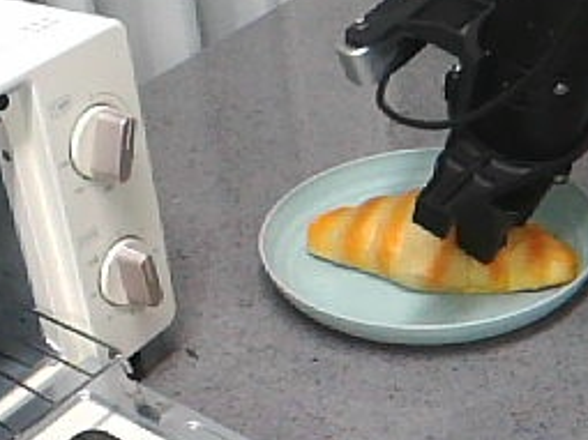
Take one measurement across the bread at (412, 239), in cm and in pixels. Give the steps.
Real size ≈ 14.9 cm
Opposite edges: (320, 216), (568, 280)
Apparent size = √((568 − 320)² + (280 − 216)²) = 256 px
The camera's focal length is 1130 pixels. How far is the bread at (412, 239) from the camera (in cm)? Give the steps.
Distance = focal length × real size / apparent size = 1130 × 14.9 / 256 = 65.8 cm
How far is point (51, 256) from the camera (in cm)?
53.9
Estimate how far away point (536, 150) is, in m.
0.56
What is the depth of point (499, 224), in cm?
60.0
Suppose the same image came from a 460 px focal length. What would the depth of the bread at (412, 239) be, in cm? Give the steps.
Distance = focal length × real size / apparent size = 460 × 14.9 / 256 = 26.8 cm
